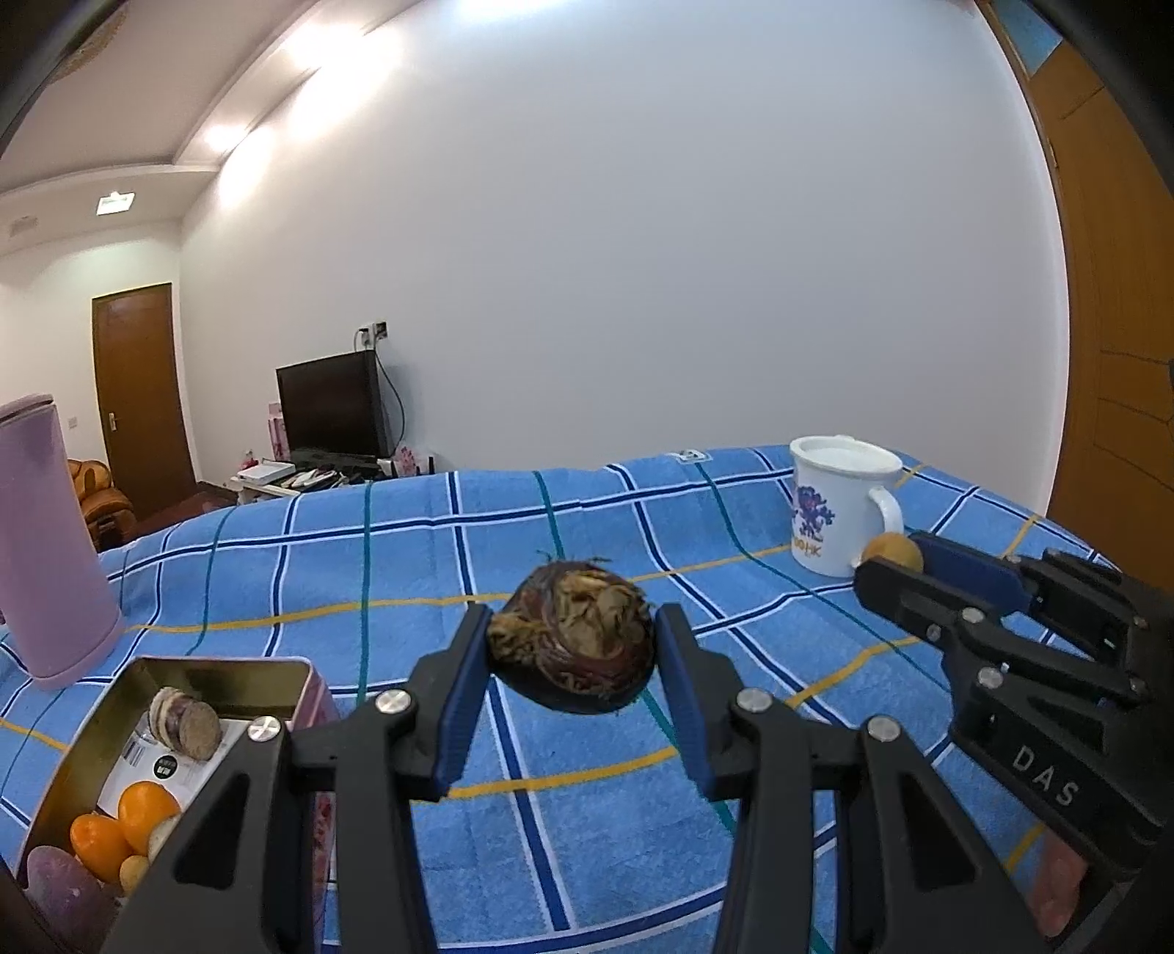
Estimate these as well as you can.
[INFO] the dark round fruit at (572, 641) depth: 10 centimetres
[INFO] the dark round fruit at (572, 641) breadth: 4 centimetres
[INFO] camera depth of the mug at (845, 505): 29 centimetres
